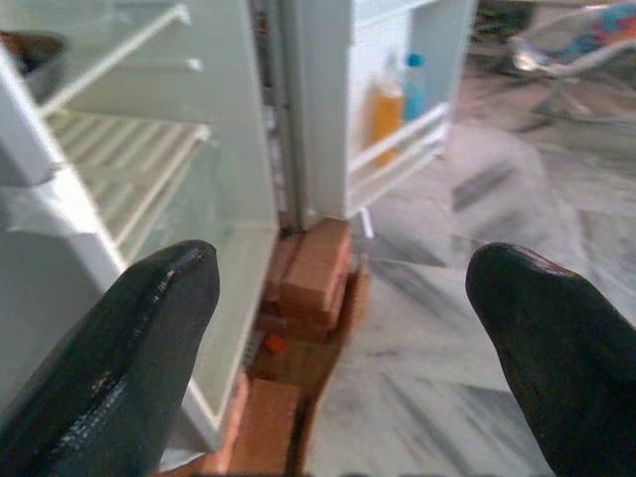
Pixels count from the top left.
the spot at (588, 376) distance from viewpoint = 6.3 cm
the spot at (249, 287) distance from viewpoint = 67.8 cm
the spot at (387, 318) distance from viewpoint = 92.6 cm
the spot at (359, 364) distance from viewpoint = 85.3 cm
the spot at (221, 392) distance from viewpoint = 55.1 cm
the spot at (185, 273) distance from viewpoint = 8.0 cm
